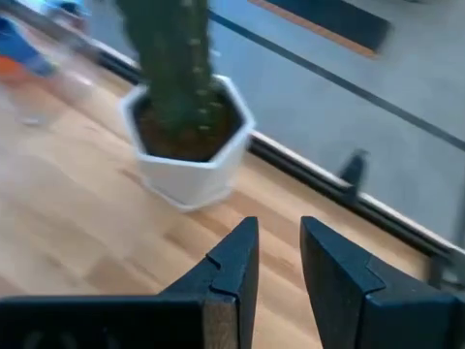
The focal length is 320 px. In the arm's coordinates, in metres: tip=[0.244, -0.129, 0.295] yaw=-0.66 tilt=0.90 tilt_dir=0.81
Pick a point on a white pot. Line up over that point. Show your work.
White pot: at (192, 183)
Going straight down, the gripper lands at: (228, 320)
Error right in the picture ~ -0.052 m
Error up in the picture ~ 0.128 m
Picture right, in the arm's axes = (cos(yaw), sin(yaw)) = (cos(-0.66), sin(-0.66)) = (0.790, -0.613)
Picture up, in the arm's axes = (-sin(yaw), cos(yaw)) = (0.613, 0.790)
Move = error right * picture right + error up * picture up = -0.052 * (0.790, -0.613) + 0.128 * (0.613, 0.790) = (0.037, 0.133) m
Target = tip + move = (0.244, -0.129) + (0.037, 0.133) = (0.281, 0.004) m
Length of the move = sqrt(0.037**2 + 0.133**2) = 0.138 m
Lined up to begin with (within 0.02 m)? 0.138 >= 0.02, so no
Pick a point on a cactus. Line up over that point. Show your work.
Cactus: at (166, 23)
Going straight down, the gripper lands at: (228, 320)
Error right in the picture ~ -0.069 m
Error up in the picture ~ 0.167 m
Picture right, in the arm's axes = (cos(yaw), sin(yaw)) = (cos(-0.66), sin(-0.66)) = (0.790, -0.613)
Picture up, in the arm's axes = (-sin(yaw), cos(yaw)) = (0.613, 0.790)
Move = error right * picture right + error up * picture up = -0.069 * (0.790, -0.613) + 0.167 * (0.613, 0.790) = (0.048, 0.174) m
Target = tip + move = (0.244, -0.129) + (0.048, 0.174) = (0.292, 0.045) m
Length of the move = sqrt(0.048**2 + 0.174**2) = 0.180 m
Lined up to begin with (within 0.02 m)? 0.180 >= 0.02, so no
